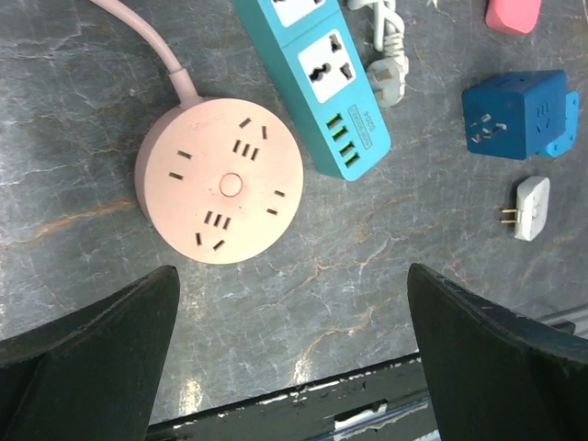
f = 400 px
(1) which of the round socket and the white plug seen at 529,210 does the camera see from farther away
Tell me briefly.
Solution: Looks like the white plug.
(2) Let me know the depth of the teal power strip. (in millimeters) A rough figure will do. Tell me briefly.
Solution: Estimated at 230 millimeters.
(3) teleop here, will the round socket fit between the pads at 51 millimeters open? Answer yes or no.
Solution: no
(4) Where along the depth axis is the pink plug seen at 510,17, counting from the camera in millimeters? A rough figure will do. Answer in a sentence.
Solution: That's 340 millimeters.
